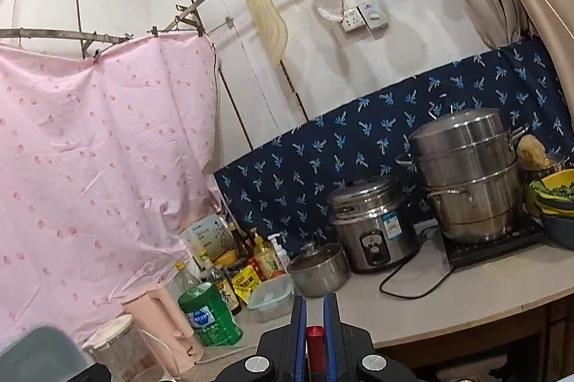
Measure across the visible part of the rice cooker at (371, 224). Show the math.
Physical span ≈ 22.0 cm
Edge pixels: (337, 234), (407, 215)
Span in pixels = √((407 - 337)² + (234 - 215)²) = 73 px
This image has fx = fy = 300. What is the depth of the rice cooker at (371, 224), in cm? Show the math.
Distance = focal length × physical span / span in pixels = 300 × 22.0 / 73 = 90.4 cm
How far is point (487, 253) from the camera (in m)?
0.680
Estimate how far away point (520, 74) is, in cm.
73.8
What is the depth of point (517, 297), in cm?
50.7
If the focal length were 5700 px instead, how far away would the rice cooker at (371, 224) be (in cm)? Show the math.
Distance = focal length × physical span / span in pixels = 5700 × 22.0 / 73 = 1717.8 cm
